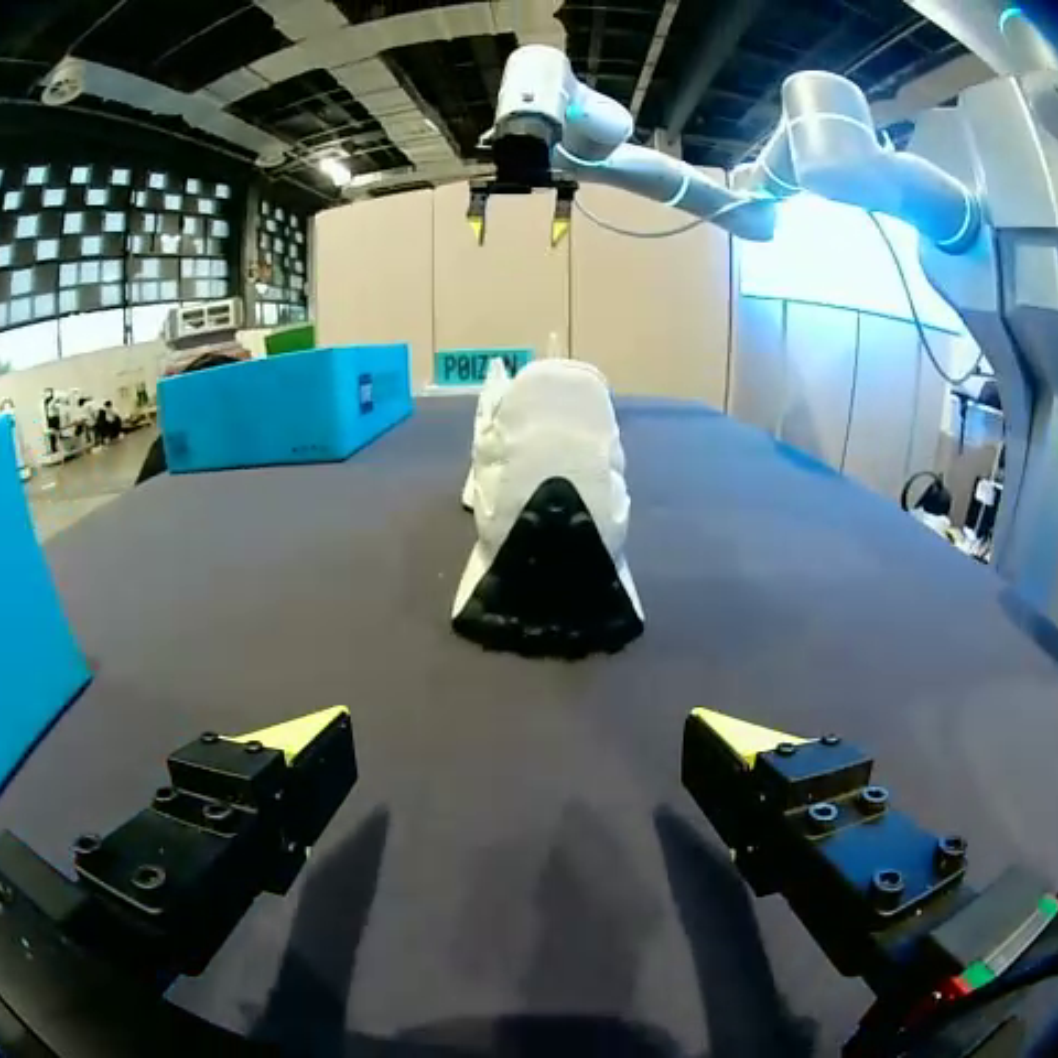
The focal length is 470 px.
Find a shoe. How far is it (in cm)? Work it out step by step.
Location: (549, 585)
Edges: (547, 360), (547, 655)
Size in pixels = 655 - 360 = 295 px
Physical size ~ 12.7 cm
Depth = focal length * physical size / size in pixels = 470 * 12.7 / 295 = 20.2 cm
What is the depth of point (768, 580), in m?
0.263
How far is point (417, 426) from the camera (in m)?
0.739
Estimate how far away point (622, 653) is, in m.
0.205
